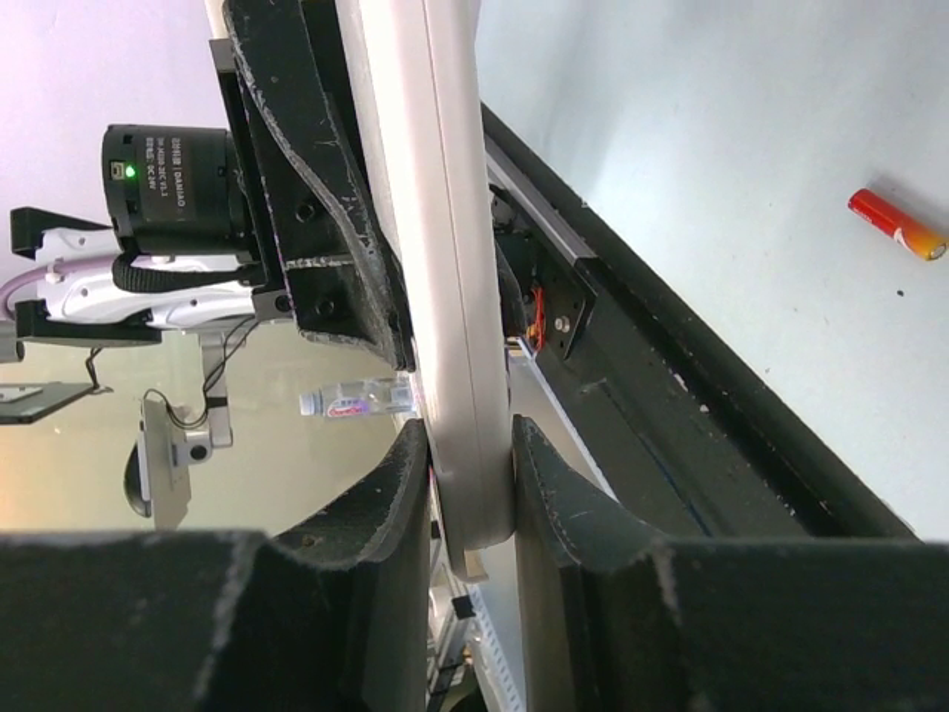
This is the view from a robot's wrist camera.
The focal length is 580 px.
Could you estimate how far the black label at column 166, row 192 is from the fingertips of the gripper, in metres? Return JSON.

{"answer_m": 0.19}

